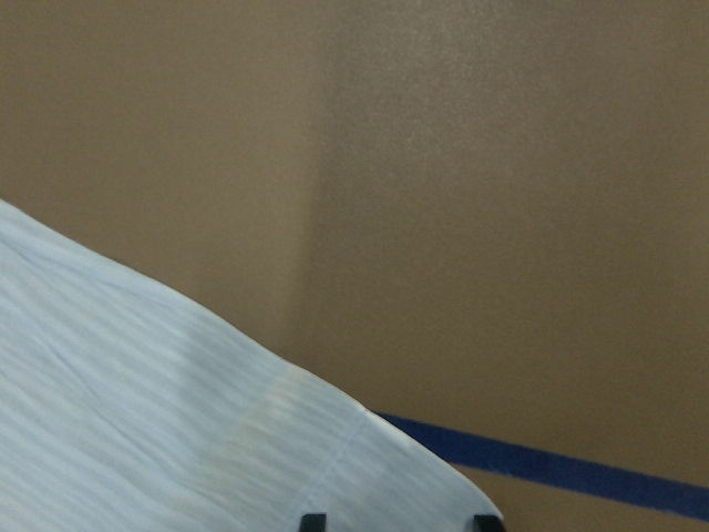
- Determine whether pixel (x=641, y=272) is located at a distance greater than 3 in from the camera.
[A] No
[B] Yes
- [B] Yes
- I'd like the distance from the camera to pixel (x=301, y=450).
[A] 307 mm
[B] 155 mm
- [B] 155 mm
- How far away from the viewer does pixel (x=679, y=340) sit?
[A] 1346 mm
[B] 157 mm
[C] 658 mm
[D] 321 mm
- [B] 157 mm
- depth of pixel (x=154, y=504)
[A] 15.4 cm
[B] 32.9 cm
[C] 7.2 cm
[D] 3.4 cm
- [A] 15.4 cm
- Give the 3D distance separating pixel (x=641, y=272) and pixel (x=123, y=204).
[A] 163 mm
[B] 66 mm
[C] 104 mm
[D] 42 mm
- [A] 163 mm
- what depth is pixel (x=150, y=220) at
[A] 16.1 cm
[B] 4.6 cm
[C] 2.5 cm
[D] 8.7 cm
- [A] 16.1 cm
